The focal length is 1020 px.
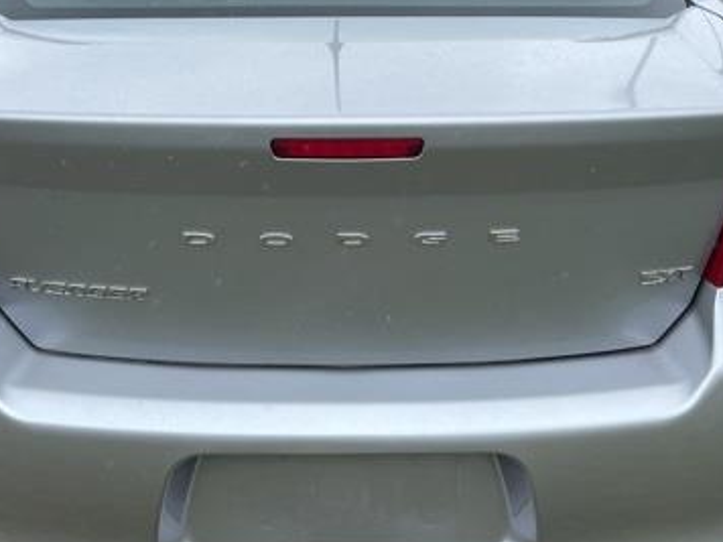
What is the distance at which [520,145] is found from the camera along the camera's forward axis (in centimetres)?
147

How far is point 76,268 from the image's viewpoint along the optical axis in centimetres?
155

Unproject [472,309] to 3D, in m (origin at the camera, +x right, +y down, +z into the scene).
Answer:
(0.17, 0.06, 1.58)

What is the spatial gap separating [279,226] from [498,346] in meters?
0.39

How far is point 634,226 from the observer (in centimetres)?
155

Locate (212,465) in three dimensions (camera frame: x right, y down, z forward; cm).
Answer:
(-22, 29, 153)

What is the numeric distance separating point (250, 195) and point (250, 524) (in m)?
0.50

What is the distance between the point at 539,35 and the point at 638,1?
34 cm

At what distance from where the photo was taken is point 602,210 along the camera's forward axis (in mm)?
1528

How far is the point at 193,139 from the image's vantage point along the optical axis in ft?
4.74

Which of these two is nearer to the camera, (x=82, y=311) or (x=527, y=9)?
(x=82, y=311)

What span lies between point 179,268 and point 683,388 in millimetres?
782

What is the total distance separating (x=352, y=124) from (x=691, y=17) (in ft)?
2.85

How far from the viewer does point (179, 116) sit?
146 centimetres

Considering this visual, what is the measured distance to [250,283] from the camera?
5.10 feet

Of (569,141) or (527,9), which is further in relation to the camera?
(527,9)

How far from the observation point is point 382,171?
57.7 inches

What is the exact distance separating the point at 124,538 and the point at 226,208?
53 cm

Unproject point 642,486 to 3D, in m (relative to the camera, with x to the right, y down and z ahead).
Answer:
(0.42, 0.32, 1.56)

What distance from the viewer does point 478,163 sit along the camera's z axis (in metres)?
1.47

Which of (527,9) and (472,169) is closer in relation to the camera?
(472,169)
